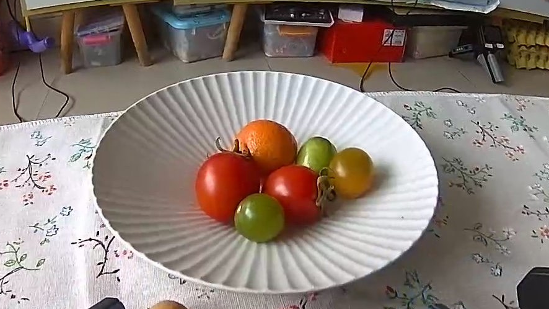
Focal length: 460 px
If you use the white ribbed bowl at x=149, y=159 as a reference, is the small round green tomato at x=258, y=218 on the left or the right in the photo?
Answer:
right
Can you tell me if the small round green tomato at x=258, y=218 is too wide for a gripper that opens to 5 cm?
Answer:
no
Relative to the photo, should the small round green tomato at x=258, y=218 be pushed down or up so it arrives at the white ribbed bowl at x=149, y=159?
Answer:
up
